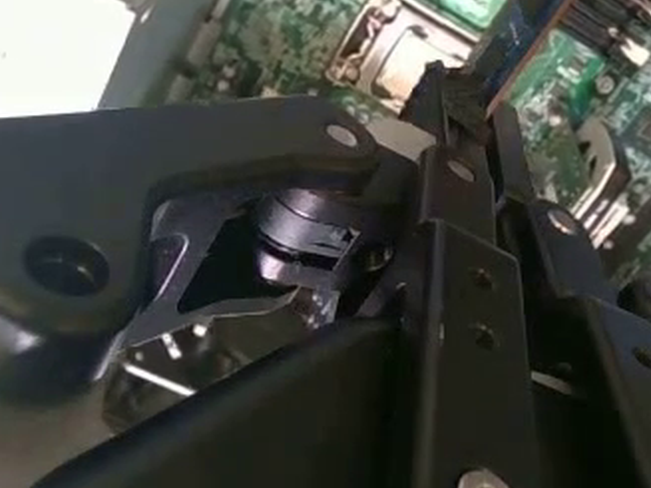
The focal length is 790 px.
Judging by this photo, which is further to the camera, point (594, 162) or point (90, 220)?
point (594, 162)

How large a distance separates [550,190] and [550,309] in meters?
0.243

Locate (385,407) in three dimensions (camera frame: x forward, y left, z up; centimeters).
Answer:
(7.8, -0.6, -1.6)

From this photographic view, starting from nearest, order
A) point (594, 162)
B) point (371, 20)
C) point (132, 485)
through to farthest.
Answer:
point (132, 485) < point (594, 162) < point (371, 20)

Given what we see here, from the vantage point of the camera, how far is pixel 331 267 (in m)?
0.113

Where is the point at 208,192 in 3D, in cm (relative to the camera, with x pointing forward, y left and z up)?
(9.2, 1.3, 0.6)

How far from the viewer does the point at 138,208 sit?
0.082 metres

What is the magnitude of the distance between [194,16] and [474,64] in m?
0.198

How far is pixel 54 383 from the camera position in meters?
0.072

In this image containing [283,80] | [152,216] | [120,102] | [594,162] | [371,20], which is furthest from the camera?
[283,80]

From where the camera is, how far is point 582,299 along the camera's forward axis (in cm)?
9.6

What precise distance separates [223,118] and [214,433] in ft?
0.148

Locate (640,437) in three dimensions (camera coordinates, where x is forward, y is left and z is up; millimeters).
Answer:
(76, -31, -19)

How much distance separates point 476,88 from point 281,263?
0.211ft

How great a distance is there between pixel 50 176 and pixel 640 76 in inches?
12.61

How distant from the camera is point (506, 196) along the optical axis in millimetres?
125

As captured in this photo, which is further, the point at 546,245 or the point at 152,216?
the point at 546,245

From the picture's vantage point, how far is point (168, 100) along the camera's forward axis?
39.3cm

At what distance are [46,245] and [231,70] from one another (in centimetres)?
30.4

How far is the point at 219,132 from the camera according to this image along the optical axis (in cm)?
9.8

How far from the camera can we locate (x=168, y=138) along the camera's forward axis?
93 mm

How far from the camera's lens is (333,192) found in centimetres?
10.7

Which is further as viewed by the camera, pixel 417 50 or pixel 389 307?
pixel 417 50
